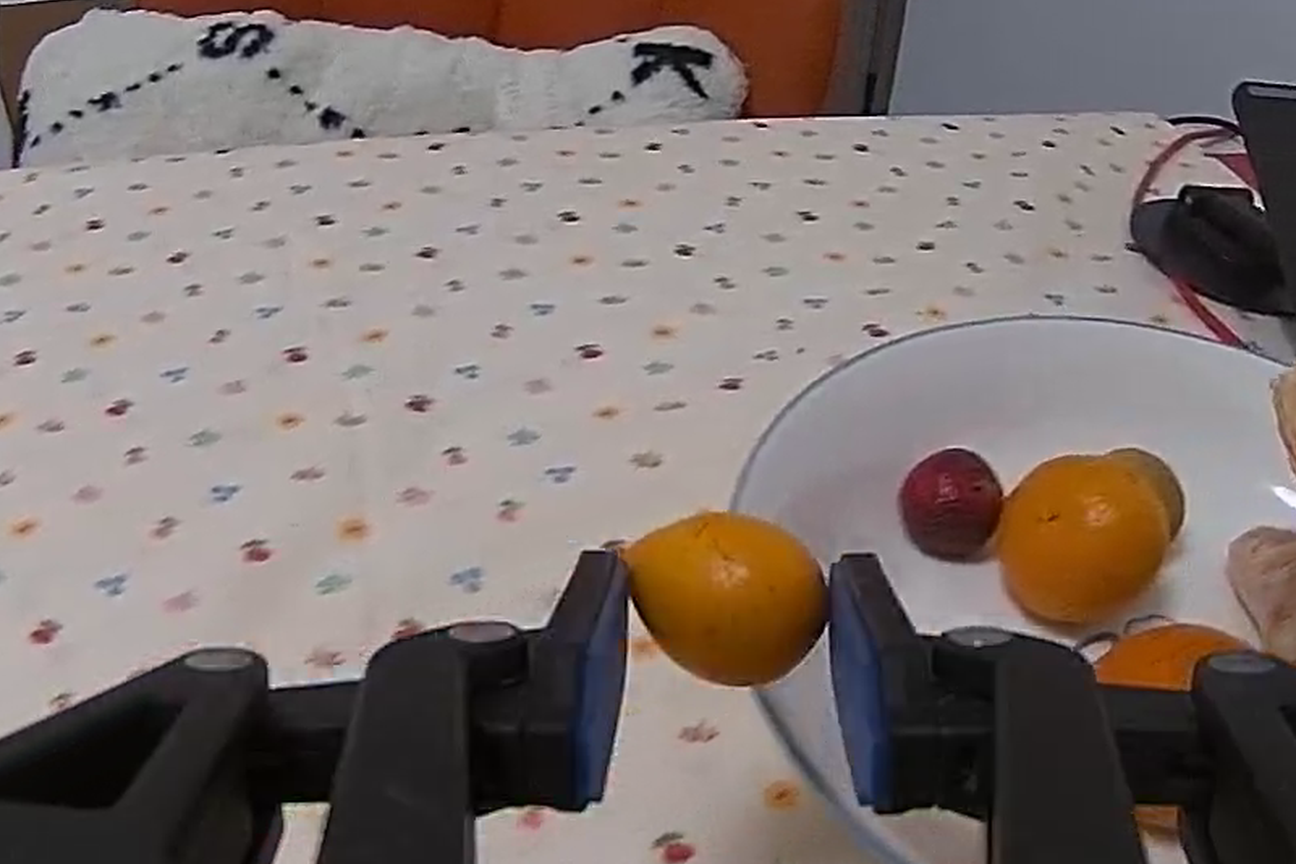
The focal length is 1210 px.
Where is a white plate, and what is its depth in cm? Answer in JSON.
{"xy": [1021, 393], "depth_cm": 31.0}
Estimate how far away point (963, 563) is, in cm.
28.0
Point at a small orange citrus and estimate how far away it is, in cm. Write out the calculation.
Location: (1084, 526)
Opposite edges: (1002, 573), (1157, 496)
Apparent size = sqrt((1157 - 1002)^2 + (573 - 496)^2) = 173 px
Physical size ≈ 3.9 cm
Distance = focal length * physical size / apparent size = 1210 * 3.9 / 173 = 27.3 cm
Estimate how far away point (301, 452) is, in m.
0.301
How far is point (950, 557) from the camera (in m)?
0.281
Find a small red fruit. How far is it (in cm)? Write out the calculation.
Location: (950, 497)
Opposite edges: (936, 555), (963, 448)
Apparent size = sqrt((963 - 936)^2 + (555 - 448)^2) = 110 px
Physical size ≈ 2.6 cm
Distance = focal length * physical size / apparent size = 1210 * 2.6 / 110 = 28.6 cm
